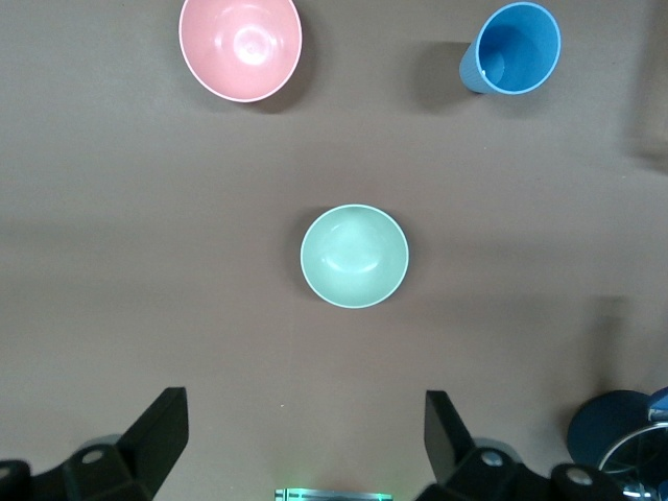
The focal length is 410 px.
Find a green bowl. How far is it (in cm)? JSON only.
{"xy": [353, 247], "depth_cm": 55.1}
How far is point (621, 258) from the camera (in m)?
0.55
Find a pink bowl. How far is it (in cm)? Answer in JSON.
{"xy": [240, 44], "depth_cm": 47.8}
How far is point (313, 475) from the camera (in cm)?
65.3
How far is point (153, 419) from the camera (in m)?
0.12
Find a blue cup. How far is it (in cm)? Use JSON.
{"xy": [511, 57], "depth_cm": 47.3}
